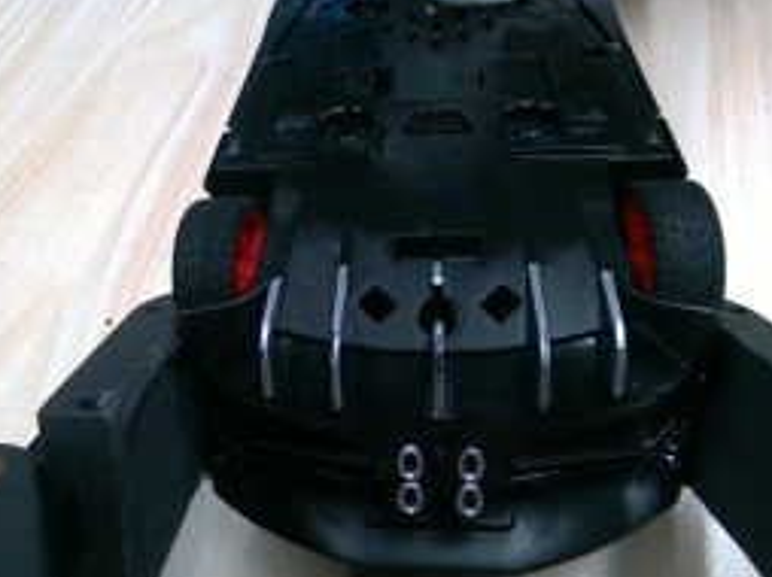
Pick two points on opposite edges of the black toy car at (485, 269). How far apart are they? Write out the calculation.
Actual size ≈ 5.9 cm
Edges: (186, 218), (708, 307)
Size in the image = √((708 - 186)² + (307 - 218)²) = 530 px
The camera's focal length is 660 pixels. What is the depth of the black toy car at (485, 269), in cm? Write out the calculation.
Distance from the camera = focal length × actual size / size in the image = 660 × 5.9 / 530 = 7.3 cm
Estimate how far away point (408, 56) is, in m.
0.102
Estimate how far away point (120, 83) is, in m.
0.174
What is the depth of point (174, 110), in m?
0.166
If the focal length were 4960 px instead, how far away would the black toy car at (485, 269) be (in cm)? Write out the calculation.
Distance from the camera = focal length × actual size / size in the image = 4960 × 5.9 / 530 = 55.2 cm
